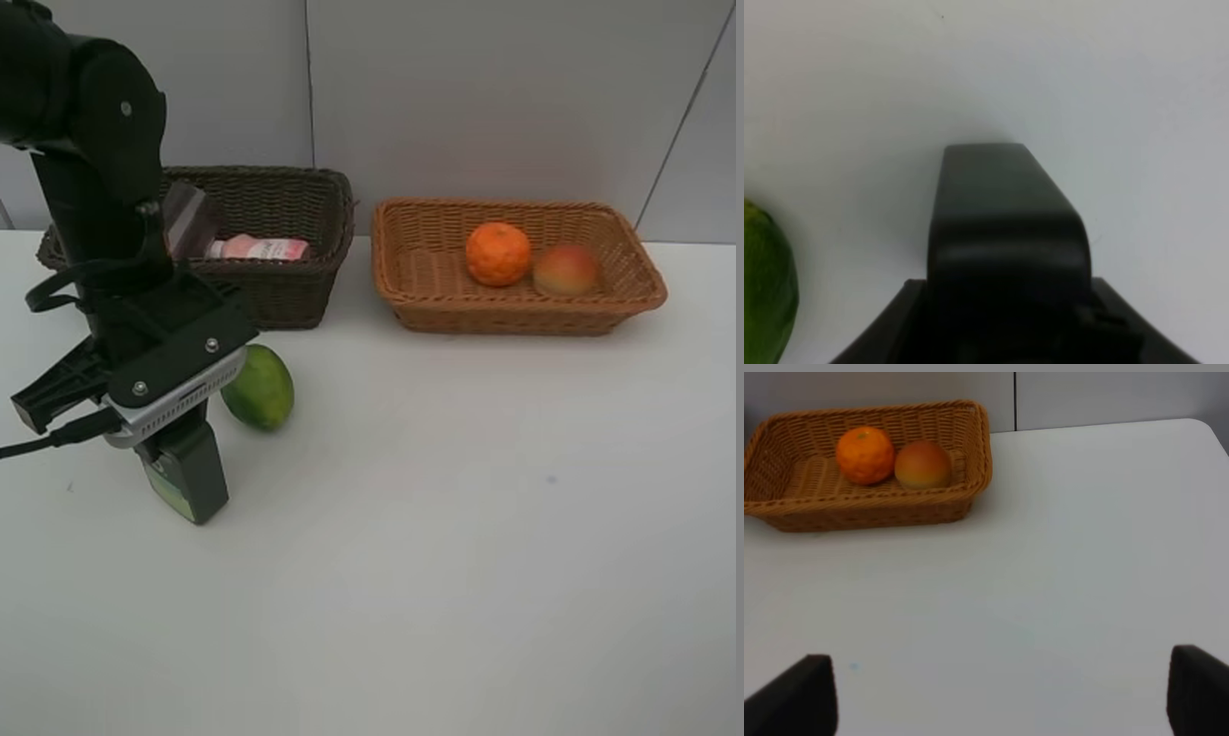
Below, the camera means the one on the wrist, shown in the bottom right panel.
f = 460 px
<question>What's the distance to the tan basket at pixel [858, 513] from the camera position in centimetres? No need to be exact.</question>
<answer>51</answer>
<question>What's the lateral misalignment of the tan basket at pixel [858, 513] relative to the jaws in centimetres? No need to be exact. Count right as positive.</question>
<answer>-15</answer>
